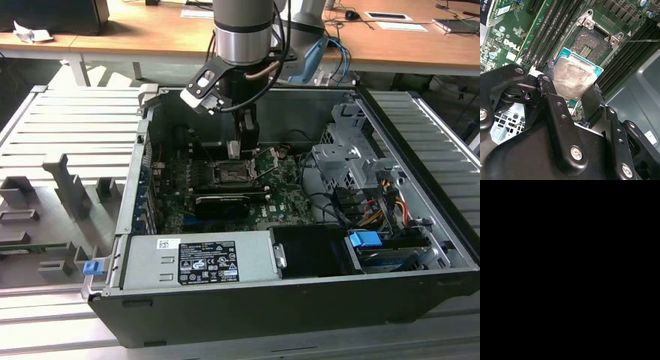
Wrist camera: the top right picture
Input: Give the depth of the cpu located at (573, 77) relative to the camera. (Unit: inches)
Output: about 6 inches
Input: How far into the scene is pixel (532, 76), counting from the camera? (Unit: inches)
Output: about 5 inches
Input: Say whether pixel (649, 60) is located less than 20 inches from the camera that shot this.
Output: yep
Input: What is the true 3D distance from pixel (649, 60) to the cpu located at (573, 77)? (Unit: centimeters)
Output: about 16 centimeters
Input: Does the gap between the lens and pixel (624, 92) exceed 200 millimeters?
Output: yep
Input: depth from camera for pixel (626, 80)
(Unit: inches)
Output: about 10 inches
